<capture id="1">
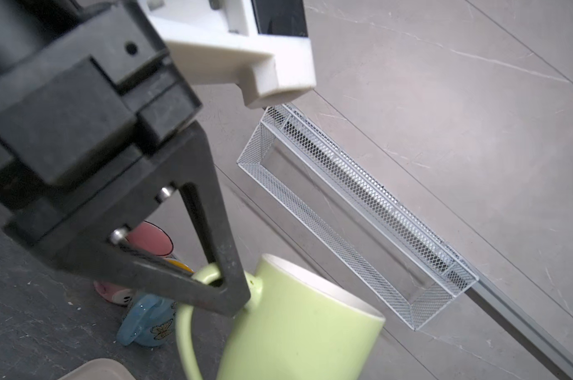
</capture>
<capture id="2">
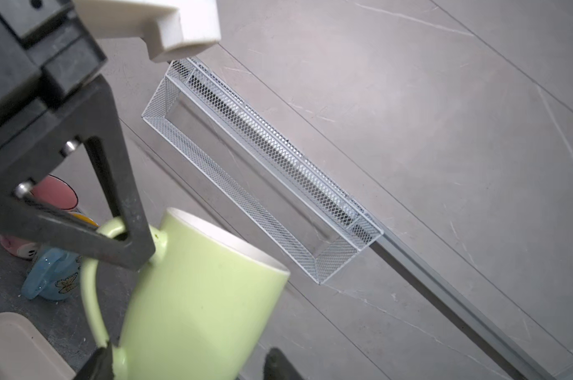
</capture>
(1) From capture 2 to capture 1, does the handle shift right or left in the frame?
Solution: Right
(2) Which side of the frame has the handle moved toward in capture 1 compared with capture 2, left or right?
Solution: Right
